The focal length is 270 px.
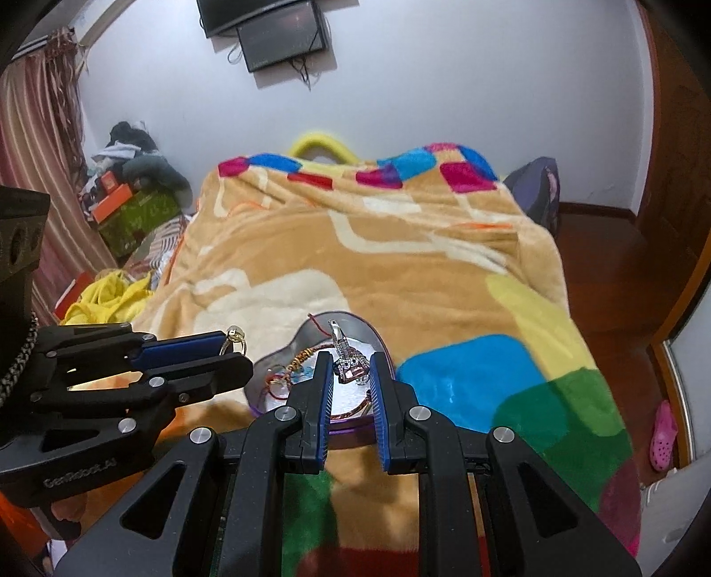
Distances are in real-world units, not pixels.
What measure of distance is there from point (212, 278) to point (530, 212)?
4.098ft

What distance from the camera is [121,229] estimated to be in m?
1.20

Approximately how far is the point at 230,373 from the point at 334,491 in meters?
0.09

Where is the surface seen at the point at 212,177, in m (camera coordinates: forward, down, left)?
(0.622, -0.309, 0.356)

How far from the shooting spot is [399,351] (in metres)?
0.20

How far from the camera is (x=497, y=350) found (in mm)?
181

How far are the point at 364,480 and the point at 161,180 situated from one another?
6.031ft

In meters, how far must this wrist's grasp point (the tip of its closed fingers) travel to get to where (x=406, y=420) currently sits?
0.06

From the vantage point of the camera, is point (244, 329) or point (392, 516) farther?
point (244, 329)

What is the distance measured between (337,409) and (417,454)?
97 millimetres

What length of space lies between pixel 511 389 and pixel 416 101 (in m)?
1.31

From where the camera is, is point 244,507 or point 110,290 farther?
point 110,290

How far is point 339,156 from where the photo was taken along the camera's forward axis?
4.108 feet

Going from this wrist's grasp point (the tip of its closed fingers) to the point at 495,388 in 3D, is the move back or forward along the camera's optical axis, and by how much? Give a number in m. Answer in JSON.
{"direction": "forward", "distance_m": 0.031}

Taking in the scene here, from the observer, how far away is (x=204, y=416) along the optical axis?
0.596 ft

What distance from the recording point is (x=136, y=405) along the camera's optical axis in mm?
72

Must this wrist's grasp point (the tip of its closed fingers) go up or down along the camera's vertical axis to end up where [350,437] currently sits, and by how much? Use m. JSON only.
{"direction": "down", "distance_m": 0.047}

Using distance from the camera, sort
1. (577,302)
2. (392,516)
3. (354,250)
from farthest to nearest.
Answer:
(577,302) > (354,250) > (392,516)

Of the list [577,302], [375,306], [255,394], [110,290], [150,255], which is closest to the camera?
[255,394]

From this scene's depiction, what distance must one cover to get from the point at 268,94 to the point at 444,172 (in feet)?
3.56

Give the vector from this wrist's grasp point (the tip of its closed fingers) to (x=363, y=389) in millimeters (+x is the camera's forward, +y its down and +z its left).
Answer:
(37, 24, -10)

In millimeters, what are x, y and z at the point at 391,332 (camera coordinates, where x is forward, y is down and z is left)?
(218, 31, -36)

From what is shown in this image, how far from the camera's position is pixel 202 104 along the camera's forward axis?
109.8cm

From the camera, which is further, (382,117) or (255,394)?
(382,117)

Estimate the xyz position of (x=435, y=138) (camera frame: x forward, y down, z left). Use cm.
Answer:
(113.4, -75.6, -43.1)

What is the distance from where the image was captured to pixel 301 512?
0.12 m

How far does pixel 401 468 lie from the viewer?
6.7 centimetres
